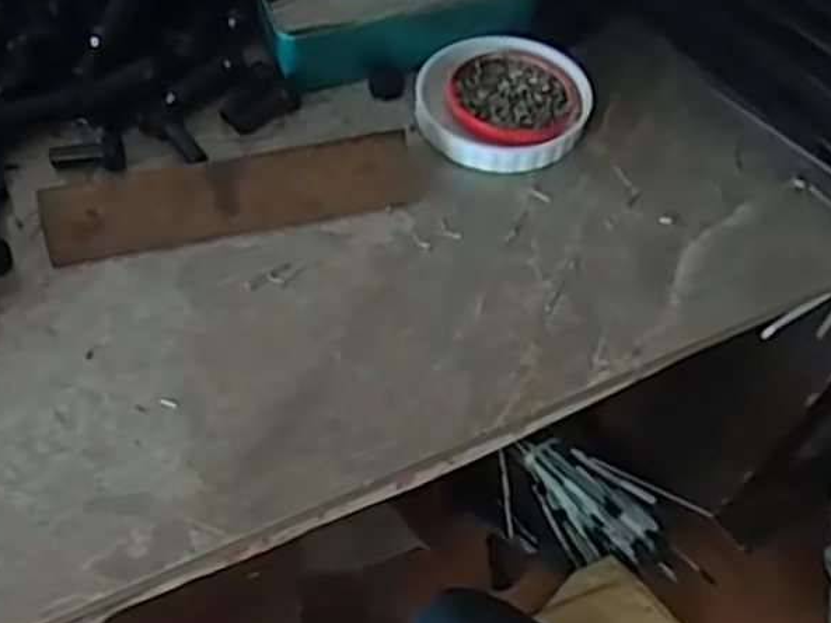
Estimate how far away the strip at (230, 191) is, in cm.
44.6
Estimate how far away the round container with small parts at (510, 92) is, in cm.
48.3
